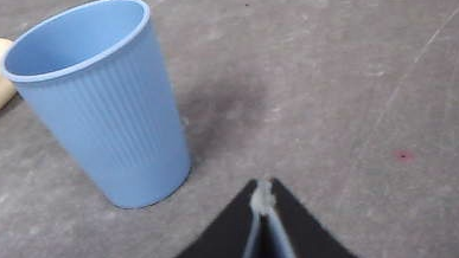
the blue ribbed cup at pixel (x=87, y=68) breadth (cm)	7
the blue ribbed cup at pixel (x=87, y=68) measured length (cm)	12
